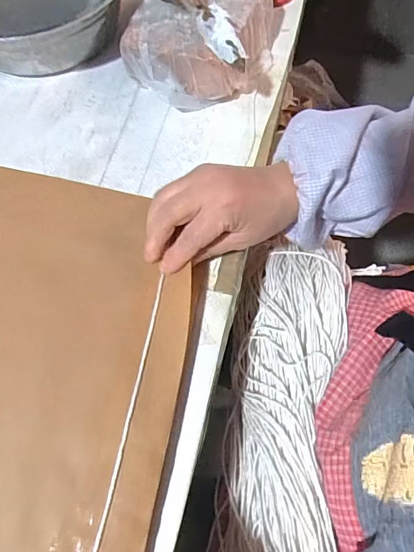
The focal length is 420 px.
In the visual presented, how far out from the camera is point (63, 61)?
18.14 inches

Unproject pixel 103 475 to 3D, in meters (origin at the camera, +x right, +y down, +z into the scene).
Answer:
(-0.067, 0.131, 0.278)

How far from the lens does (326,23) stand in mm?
1427

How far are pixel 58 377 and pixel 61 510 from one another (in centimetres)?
8.4

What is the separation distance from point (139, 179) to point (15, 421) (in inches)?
9.25

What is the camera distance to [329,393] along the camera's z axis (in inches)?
14.34

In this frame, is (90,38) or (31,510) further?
(90,38)

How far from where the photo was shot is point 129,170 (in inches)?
16.45

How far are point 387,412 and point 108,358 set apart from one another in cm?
20.4

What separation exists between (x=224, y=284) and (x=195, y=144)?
0.515 ft

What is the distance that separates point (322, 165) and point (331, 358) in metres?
0.183

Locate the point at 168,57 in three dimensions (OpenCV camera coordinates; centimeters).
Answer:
(-3.6, -21.2, 41.4)

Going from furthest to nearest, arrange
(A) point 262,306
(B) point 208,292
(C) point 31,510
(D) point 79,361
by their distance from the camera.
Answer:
(A) point 262,306
(B) point 208,292
(D) point 79,361
(C) point 31,510

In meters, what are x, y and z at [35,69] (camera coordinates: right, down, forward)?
(-0.181, -0.220, 0.463)

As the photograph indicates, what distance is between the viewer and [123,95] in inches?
18.30

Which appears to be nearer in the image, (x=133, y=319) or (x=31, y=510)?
(x=31, y=510)

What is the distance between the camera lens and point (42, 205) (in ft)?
1.193

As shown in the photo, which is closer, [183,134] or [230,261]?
[230,261]

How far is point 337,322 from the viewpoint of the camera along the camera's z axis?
1.332ft

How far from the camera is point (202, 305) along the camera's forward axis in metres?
0.355

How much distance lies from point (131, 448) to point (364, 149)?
279 millimetres

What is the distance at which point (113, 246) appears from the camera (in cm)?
35.7

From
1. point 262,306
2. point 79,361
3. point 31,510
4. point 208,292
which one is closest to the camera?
point 31,510
